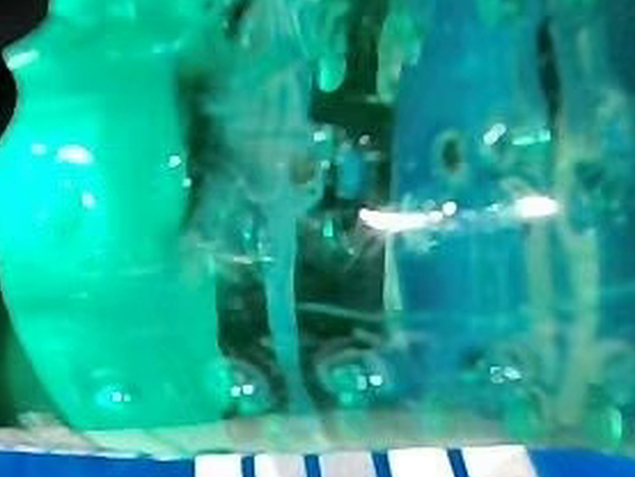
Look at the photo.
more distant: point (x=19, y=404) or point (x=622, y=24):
point (x=19, y=404)
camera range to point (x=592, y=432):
3 in
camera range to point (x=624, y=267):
3 in
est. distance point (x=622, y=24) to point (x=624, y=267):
1 in
